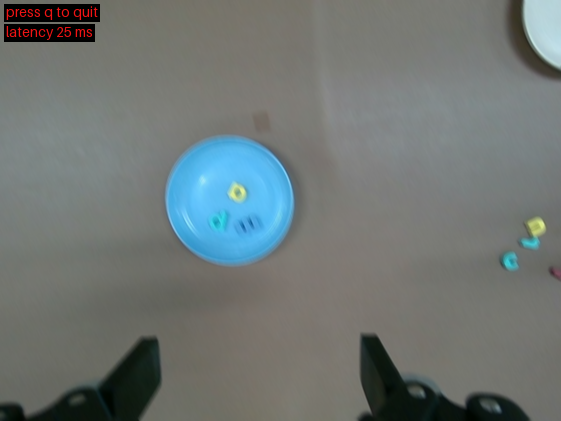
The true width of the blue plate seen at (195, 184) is 19.9 cm.
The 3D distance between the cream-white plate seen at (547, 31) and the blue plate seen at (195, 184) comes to 58.3 cm.
